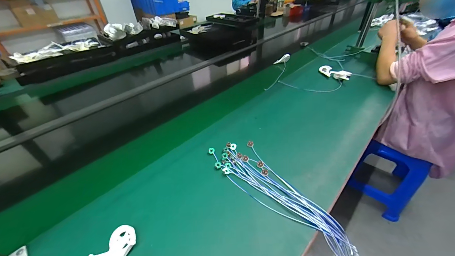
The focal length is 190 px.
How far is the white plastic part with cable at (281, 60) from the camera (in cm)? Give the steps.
Opposite edges: (289, 53), (264, 90)
Real span ~ 20.9 cm
Span in the image = sqrt((289 - 264)**2 + (90 - 53)**2) = 45 px
Distance from the camera = focal length * real span / span in the image = 190 * 20.9 / 45 = 88.2 cm
